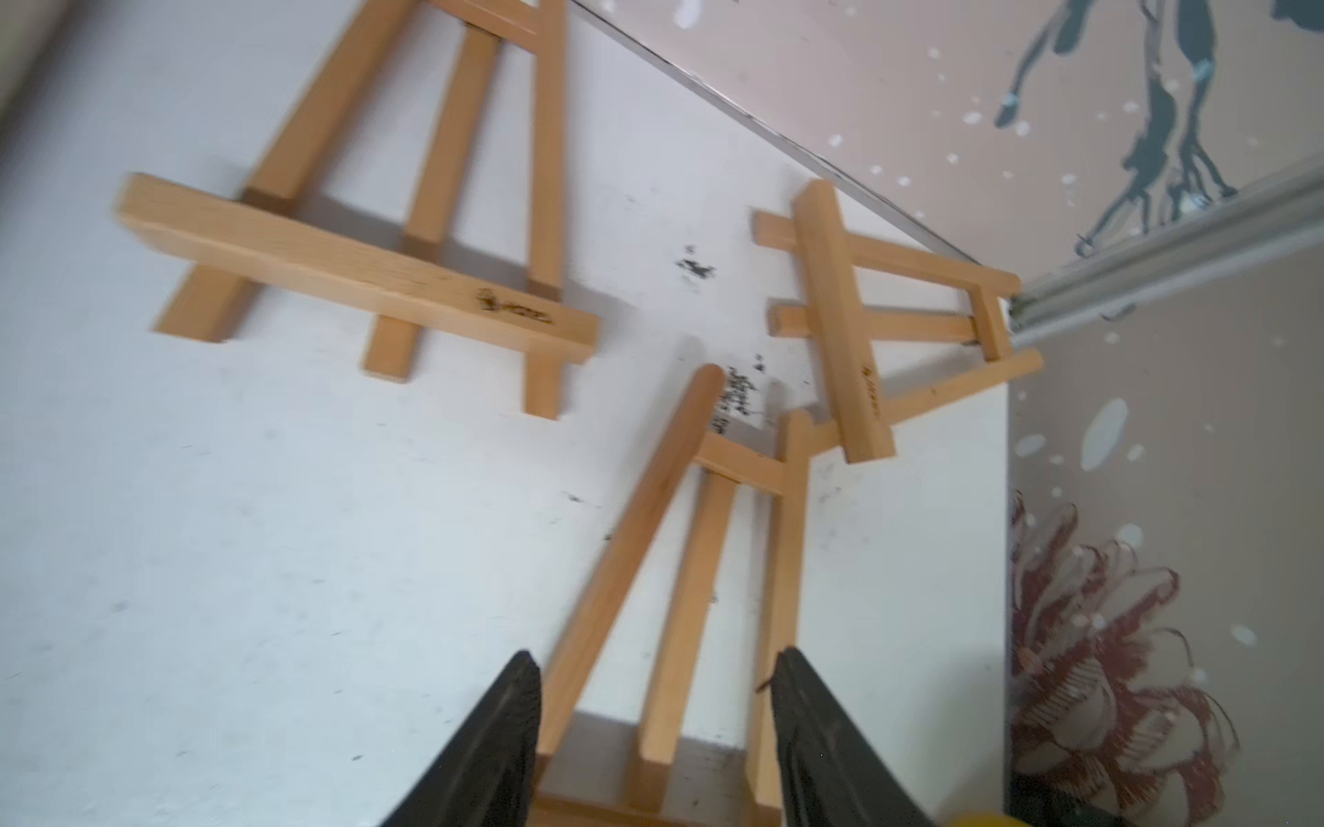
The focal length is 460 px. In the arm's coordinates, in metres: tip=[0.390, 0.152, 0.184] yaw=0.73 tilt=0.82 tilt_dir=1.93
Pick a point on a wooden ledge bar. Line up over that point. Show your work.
Wooden ledge bar: pixel (214, 231)
Where the gripper would land: (545, 598)
Gap right in the picture ≈ -0.149 m
Gap up in the picture ≈ 0.136 m
Picture right, in the arm's axes = (cos(yaw), sin(yaw)) = (cos(0.73), sin(0.73)) = (0.745, 0.667)
Picture up, in the arm's axes = (-sin(yaw), cos(yaw)) = (-0.667, 0.745)
Move = gap right · picture right + gap up · picture up = -0.149 · (0.745, 0.667) + 0.136 · (-0.667, 0.745) = (-0.202, 0.002) m
Target = tip + move = (0.390, 0.152) + (-0.202, 0.002) = (0.188, 0.154) m
Length of the move = √((-0.202)² + 0.002²) = 0.202 m
Already lined up (within 0.02 m)? 0.202 ≥ 0.02, so no
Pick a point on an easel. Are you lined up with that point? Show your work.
Easel: pixel (283, 253)
Where the gripper would land: (545, 598)
Gap right in the picture ≈ -0.126 m
Gap up in the picture ≈ 0.133 m
Picture right, in the arm's axes = (cos(yaw), sin(yaw)) = (cos(0.73), sin(0.73)) = (0.745, 0.667)
Picture up, in the arm's axes = (-sin(yaw), cos(yaw)) = (-0.667, 0.745)
Move = gap right · picture right + gap up · picture up = -0.126 · (0.745, 0.667) + 0.133 · (-0.667, 0.745) = (-0.183, 0.015) m
Target = tip + move = (0.390, 0.152) + (-0.183, 0.015) = (0.207, 0.167) m
Length of the move = √((-0.183)² + 0.015²) = 0.184 m
Lined up (within 0.02 m)? 0.184 ≥ 0.02, so no
